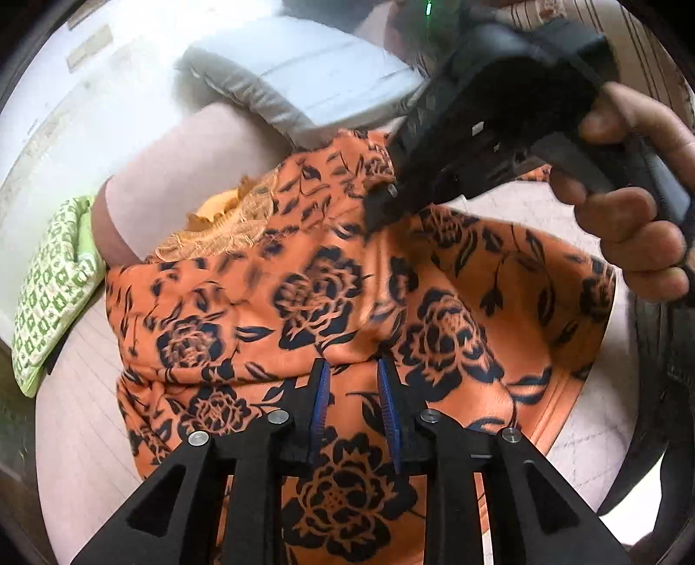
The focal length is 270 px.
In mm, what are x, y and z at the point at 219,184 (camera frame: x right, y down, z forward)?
(-282, -240, 510)

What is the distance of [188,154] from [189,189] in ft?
0.300

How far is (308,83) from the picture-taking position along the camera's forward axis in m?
0.424

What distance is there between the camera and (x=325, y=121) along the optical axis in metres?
0.428

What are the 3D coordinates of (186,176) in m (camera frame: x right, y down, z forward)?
(-0.369, -0.269, 0.494)

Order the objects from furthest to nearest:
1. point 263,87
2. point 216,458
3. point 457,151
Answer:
point 263,87 > point 457,151 > point 216,458

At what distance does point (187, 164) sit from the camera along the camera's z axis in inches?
19.34

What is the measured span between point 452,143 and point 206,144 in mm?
613

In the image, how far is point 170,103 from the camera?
0.547 metres

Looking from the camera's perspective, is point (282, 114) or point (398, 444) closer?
point (398, 444)

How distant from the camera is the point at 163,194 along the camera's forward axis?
48.8 cm

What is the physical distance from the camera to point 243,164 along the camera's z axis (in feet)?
1.693

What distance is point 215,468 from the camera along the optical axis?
6.1 cm

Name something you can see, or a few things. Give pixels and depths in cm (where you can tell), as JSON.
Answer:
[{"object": "green patterned pillow", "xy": [52, 287]}, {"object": "grey-white pillow", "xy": [304, 78], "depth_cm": 42.3}, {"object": "pale bed cover", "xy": [74, 417]}]

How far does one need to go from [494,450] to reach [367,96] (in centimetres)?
58.1

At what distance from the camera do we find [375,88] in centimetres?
43.8

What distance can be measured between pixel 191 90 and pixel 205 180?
42.9cm

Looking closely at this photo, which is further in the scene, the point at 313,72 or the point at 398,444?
the point at 313,72
